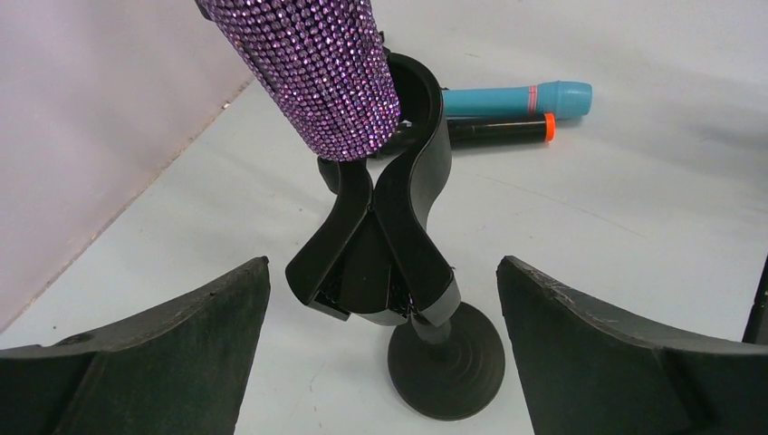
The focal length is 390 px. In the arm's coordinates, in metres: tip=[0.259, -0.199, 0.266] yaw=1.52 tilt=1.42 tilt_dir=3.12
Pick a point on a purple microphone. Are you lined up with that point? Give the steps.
Purple microphone: at (305, 41)
Going straight down, the gripper lands at: (382, 267)
Gap right in the image ≈ 0.001 m
Gap up in the image ≈ 0.024 m
Image right, in the arm's axes = (cos(yaw), sin(yaw)) = (cos(1.52), sin(1.52)) = (0.051, 0.999)
Image up, in the arm's axes = (-sin(yaw), cos(yaw)) = (-0.999, 0.051)
Move = gap right · image right + gap up · image up = 0.001 · (0.051, 0.999) + 0.024 · (-0.999, 0.051) = (-0.024, 0.002) m
Target = tip + move = (0.259, -0.199) + (-0.024, 0.002) = (0.235, -0.197) m
Length of the move = √((-0.024)² + 0.002²) = 0.024 m
Lined up (within 0.02 m)? 0.024 ≥ 0.02, so no
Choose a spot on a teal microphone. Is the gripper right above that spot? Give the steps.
Teal microphone: at (561, 99)
Going straight down, the gripper lands at: (382, 267)
Gap right in the image ≈ 0.162 m
Gap up in the image ≈ 0.293 m
Image right, in the arm's axes = (cos(yaw), sin(yaw)) = (cos(1.52), sin(1.52)) = (0.051, 0.999)
Image up, in the arm's axes = (-sin(yaw), cos(yaw)) = (-0.999, 0.051)
Move = gap right · image right + gap up · image up = 0.162 · (0.051, 0.999) + 0.293 · (-0.999, 0.051) = (-0.284, 0.177) m
Target = tip + move = (0.259, -0.199) + (-0.284, 0.177) = (-0.025, -0.022) m
Length of the move = √((-0.284)² + 0.177²) = 0.335 m
Lined up (within 0.02 m)? 0.335 ≥ 0.02, so no
